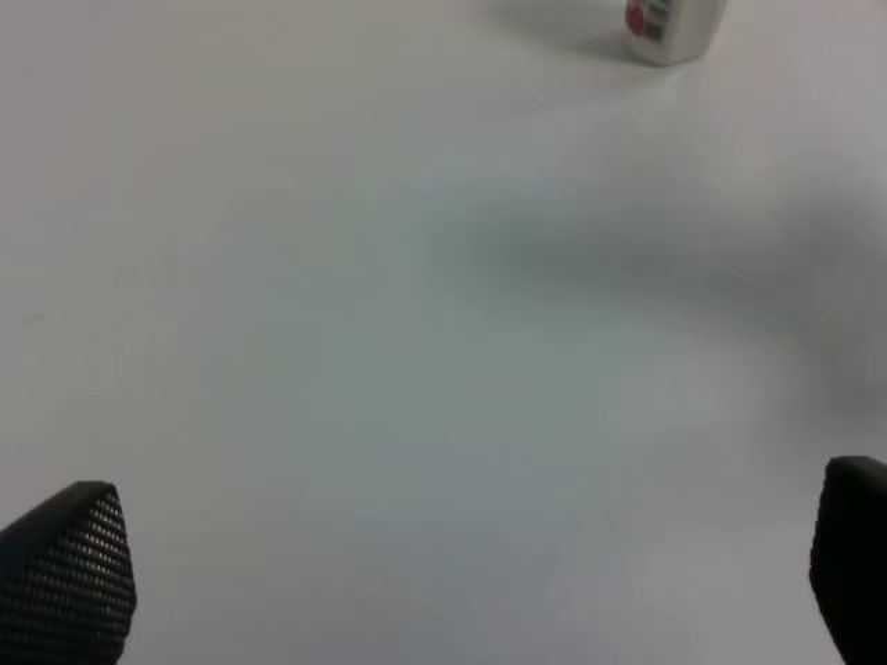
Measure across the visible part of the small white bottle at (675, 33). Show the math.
Actual size ≈ 5.5 cm
Edge pixels: (625, 33), (715, 33)
Size in the image = 715 - 625 = 90 px
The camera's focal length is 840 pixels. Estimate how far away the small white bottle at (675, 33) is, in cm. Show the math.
Depth = focal length × actual size / size in the image = 840 × 5.5 / 90 = 51.3 cm
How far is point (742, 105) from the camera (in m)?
0.513
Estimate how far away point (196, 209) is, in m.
0.470
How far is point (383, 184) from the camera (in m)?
0.479
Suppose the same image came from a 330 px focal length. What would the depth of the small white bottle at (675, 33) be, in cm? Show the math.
Depth = focal length × actual size / size in the image = 330 × 5.5 / 90 = 20.2 cm
